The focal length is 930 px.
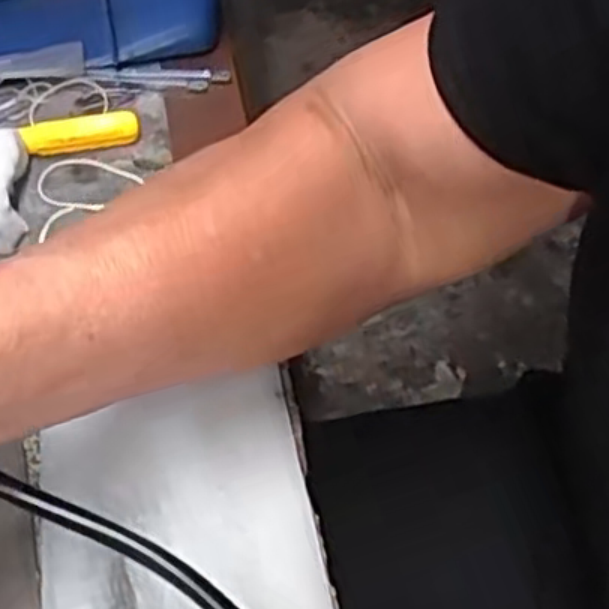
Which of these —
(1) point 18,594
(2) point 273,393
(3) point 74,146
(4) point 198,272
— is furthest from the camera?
(3) point 74,146

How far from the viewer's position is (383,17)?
4.705ft

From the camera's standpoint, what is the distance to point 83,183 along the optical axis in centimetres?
43.1

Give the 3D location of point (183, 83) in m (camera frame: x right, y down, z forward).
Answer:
(-0.061, -0.113, 0.465)

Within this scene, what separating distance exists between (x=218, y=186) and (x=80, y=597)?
144mm

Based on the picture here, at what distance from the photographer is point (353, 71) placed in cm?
30.2

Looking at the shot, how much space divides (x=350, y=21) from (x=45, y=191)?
1095 mm

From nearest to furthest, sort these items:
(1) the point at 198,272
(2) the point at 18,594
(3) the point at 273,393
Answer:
(1) the point at 198,272 < (2) the point at 18,594 < (3) the point at 273,393

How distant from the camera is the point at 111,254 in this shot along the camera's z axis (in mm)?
254

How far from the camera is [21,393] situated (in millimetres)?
241

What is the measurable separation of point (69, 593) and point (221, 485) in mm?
63

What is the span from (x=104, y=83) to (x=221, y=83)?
62mm

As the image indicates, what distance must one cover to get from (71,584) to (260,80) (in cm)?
117.0

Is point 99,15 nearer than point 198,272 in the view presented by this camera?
No

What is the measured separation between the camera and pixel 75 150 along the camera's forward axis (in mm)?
438

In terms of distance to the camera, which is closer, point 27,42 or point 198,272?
point 198,272

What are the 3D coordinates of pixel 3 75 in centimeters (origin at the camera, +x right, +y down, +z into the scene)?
(-15.2, -11.6, 44.6)

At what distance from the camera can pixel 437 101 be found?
28.1 cm

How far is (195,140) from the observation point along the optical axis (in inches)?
18.25

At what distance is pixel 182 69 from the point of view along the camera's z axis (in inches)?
18.57

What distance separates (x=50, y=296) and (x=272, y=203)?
2.90 inches

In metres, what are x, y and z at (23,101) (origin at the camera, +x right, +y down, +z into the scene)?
(-0.145, -0.105, 0.458)
